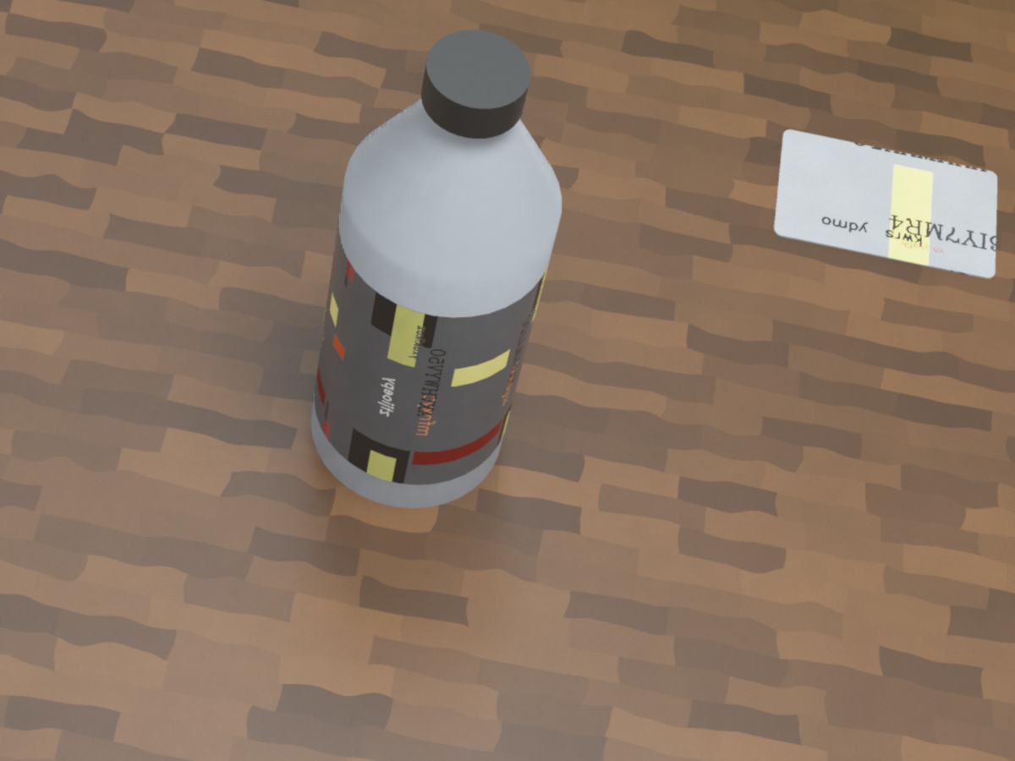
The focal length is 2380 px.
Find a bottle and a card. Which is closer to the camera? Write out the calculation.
Bottle: pixel (436, 281), depth ≈ 70.4 cm
Card: pixel (886, 204), depth ≈ 91.6 cm
Compare the depths: 70.4 < 91.6
Answer: bottle
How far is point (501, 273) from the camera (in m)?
0.707
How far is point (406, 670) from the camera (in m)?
0.772
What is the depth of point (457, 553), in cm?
80.0
